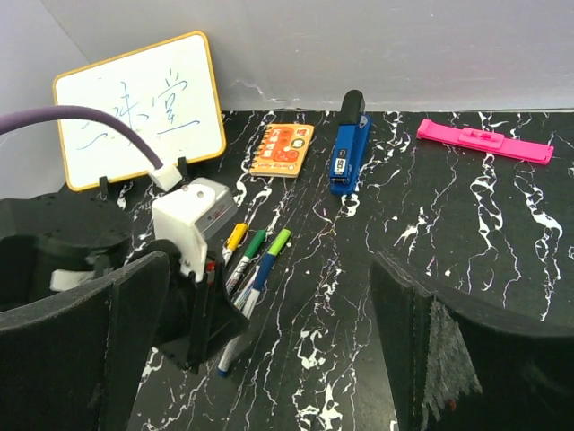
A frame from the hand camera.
- If a sheet were pulled sideways across the picture so it covered the orange notebook at pixel column 282, row 148 before the pink strip at pixel column 484, row 140, which side would it come from, left or right?
- Left.
- For someone standing across from the camera and looking straight back at it, is the pink strip at pixel column 484, row 140 to the right or left of the orange notebook at pixel column 282, row 148?
- Left.
